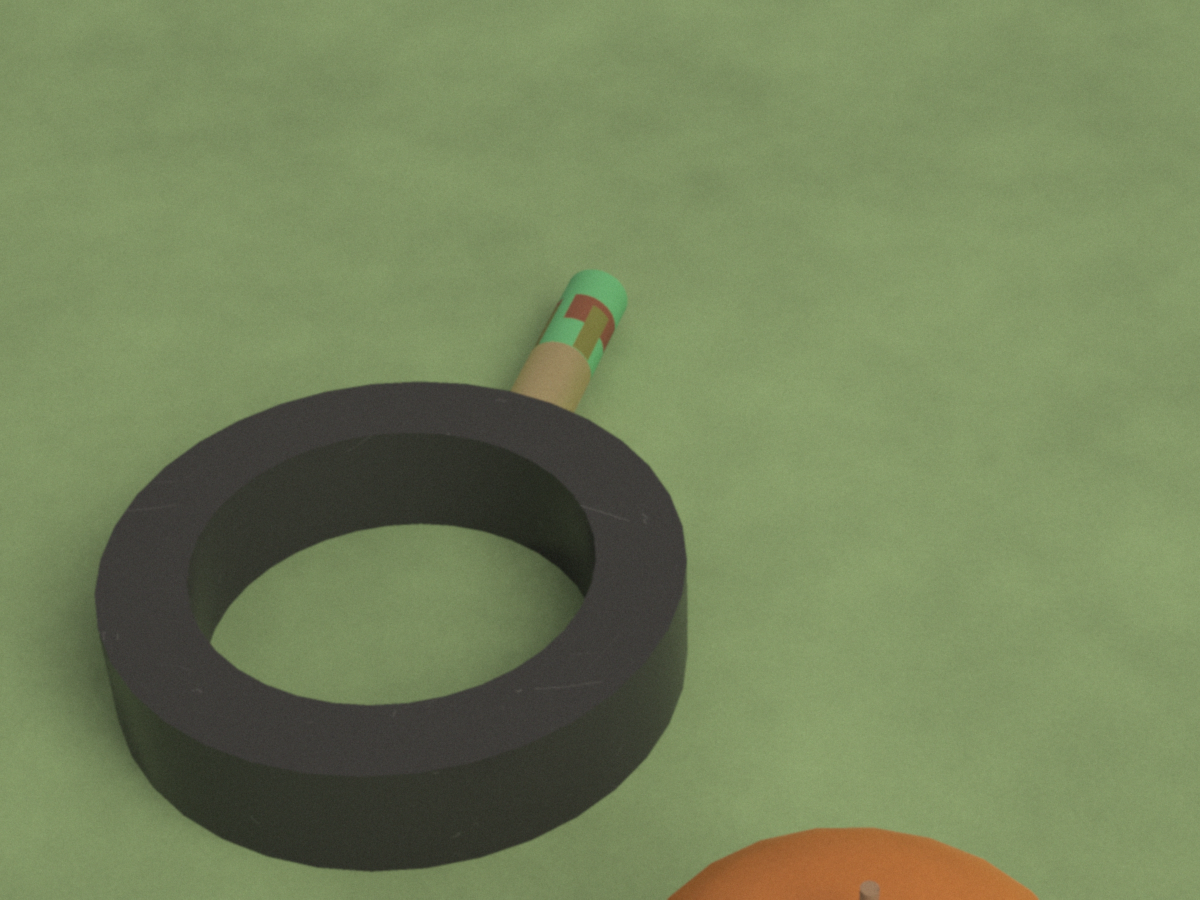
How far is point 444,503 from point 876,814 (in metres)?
0.114

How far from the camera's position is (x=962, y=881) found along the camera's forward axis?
1.026 feet

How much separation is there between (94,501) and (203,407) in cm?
3.7

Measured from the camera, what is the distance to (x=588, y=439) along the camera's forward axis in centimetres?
45.9

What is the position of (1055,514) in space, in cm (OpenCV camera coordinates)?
(9.3, 1.3, 47.4)

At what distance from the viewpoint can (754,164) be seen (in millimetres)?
582

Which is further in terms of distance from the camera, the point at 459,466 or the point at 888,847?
the point at 459,466

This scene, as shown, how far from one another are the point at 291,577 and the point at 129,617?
0.050 m

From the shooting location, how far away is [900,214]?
1.844ft

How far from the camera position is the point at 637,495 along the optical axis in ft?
1.460

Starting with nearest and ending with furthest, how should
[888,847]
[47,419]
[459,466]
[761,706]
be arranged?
[888,847], [761,706], [459,466], [47,419]

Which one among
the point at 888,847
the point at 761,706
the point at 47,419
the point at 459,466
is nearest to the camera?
the point at 888,847

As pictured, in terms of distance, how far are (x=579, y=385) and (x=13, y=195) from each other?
0.563ft

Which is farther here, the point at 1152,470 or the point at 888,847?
the point at 1152,470

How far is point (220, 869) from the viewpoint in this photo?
0.406 meters

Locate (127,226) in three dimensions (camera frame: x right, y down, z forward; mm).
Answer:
(-115, -55, 568)

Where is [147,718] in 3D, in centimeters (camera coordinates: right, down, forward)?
(-7.9, 4.7, 40.7)

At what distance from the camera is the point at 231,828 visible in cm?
40.8

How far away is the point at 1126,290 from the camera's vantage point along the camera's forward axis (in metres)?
0.535

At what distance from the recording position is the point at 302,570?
46.7cm

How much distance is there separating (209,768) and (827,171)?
9.83 inches

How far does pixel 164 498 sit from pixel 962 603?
156 millimetres
